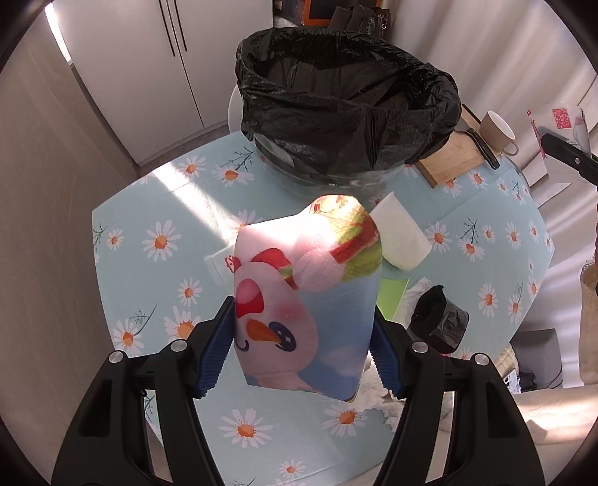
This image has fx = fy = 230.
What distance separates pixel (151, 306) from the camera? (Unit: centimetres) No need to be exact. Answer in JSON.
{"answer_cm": 27}

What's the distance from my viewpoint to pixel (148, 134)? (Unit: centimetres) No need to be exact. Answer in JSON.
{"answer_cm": 104}

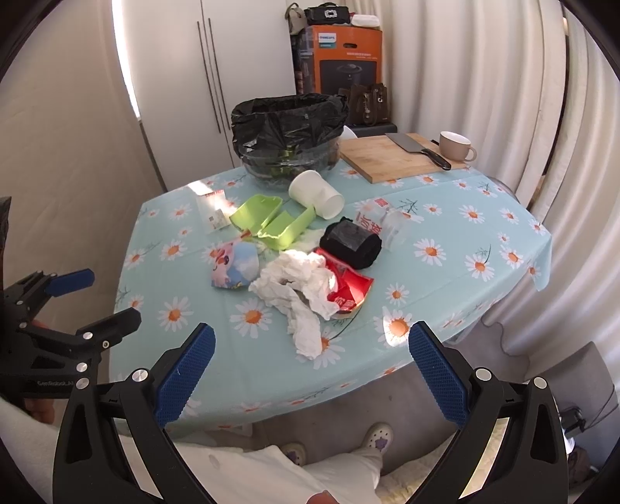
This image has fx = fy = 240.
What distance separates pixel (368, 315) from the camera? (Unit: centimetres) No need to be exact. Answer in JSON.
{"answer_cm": 30}

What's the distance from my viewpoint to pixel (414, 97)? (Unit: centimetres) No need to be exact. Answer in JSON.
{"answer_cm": 97}

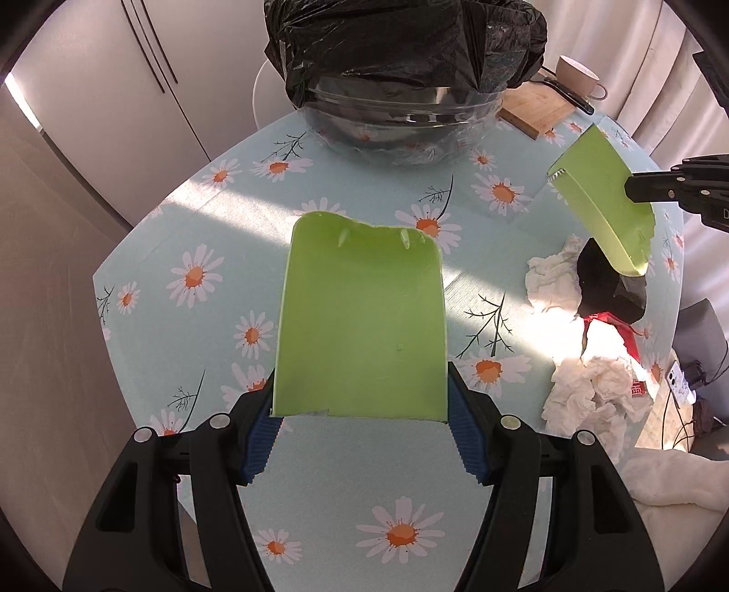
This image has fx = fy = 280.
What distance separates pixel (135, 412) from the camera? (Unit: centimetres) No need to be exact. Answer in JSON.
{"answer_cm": 19}

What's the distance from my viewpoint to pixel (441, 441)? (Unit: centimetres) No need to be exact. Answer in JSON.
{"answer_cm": 18}

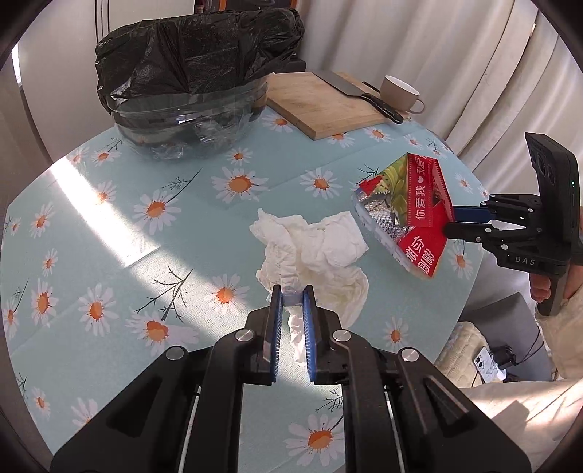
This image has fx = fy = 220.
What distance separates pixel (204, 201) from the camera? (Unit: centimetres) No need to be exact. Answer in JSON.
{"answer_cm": 24}

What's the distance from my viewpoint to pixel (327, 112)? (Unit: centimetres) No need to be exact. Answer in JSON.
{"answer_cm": 36}

